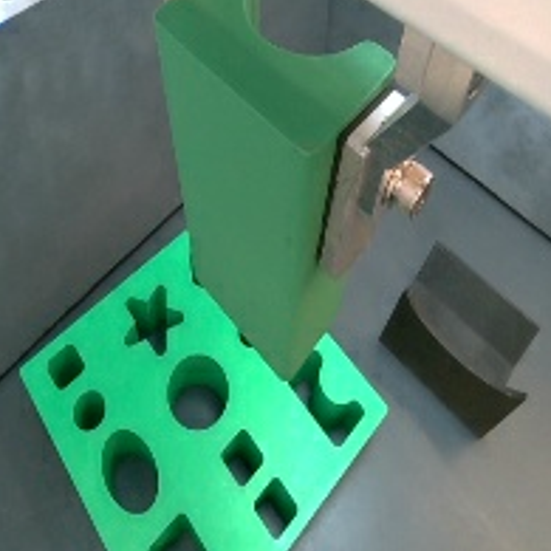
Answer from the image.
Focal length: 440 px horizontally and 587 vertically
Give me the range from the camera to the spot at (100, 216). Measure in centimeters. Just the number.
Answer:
44.7
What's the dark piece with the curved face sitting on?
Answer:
The grey surface
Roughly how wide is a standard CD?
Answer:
A standard CD is 12 cm across.
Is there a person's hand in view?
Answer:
No, there's no hand in view.
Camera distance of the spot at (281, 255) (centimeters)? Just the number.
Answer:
13.2
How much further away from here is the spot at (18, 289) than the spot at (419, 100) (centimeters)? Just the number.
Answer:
29.3
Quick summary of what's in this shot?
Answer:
A tall green bar with a curved notch is held by a metal gripper over a bright green board with shaped cutouts, with a dark curved block on the grey surface nearby.
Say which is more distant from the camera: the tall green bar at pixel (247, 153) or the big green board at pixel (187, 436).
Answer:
big green board
